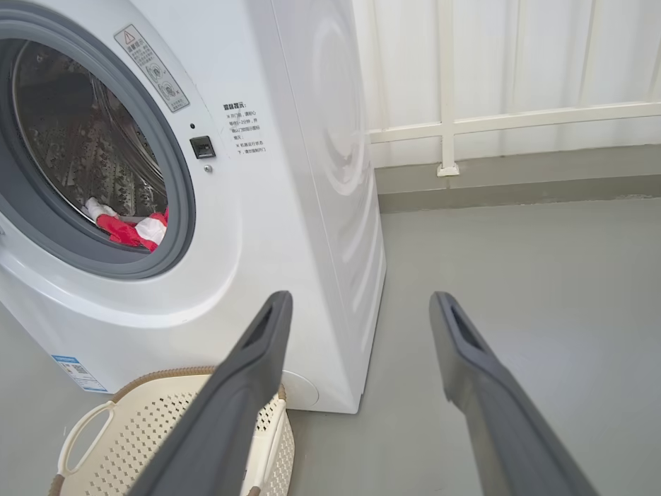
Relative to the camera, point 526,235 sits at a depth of 35.0 inches.
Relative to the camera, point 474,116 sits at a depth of 43.8 inches.
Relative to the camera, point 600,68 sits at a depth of 37.4 inches.
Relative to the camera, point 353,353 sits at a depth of 21.7 inches.
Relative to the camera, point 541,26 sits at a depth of 36.9 inches.
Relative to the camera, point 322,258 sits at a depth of 16.8 inches.
